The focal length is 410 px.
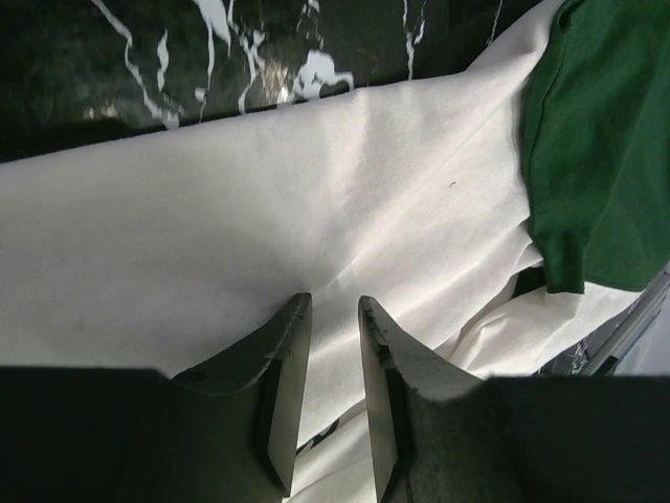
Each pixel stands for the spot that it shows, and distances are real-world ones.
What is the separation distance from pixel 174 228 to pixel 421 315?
4.67 inches

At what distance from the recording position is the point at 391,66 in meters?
0.141

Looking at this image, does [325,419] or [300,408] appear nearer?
[300,408]

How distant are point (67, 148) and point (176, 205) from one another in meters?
0.027

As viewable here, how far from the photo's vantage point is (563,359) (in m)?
0.414

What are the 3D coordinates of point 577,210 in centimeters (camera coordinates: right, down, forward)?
(12.1, -2.3, 20.4)

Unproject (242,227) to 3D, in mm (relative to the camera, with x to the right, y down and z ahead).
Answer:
(-28, -8, 122)

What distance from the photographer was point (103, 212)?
9.8 centimetres

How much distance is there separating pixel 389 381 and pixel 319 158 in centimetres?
7.8

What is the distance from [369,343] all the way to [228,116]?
0.074m

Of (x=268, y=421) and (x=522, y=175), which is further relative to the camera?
(x=522, y=175)

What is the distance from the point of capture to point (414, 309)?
0.184 metres

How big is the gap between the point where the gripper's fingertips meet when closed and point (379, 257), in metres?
0.028

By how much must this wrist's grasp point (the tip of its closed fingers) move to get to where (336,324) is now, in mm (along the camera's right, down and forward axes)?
(2, 7, 5)

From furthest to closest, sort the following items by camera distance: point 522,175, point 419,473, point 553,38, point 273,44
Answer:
point 522,175
point 553,38
point 273,44
point 419,473

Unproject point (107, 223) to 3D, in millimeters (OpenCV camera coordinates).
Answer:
(-56, -8, 99)

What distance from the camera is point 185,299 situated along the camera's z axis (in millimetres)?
119

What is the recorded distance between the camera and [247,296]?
131 mm

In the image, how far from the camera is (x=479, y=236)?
0.188m

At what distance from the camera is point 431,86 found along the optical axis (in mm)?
142

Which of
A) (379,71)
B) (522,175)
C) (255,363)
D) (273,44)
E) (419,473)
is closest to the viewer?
(419,473)

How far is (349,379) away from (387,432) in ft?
0.296

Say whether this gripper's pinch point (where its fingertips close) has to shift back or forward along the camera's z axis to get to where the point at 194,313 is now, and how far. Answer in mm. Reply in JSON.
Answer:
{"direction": "back", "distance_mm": 28}

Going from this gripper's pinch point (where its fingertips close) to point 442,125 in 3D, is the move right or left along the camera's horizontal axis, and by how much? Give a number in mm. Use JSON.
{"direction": "right", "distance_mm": 40}

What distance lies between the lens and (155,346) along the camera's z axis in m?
0.117

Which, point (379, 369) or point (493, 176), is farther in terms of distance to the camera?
point (493, 176)

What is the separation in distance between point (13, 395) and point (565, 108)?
0.705 ft
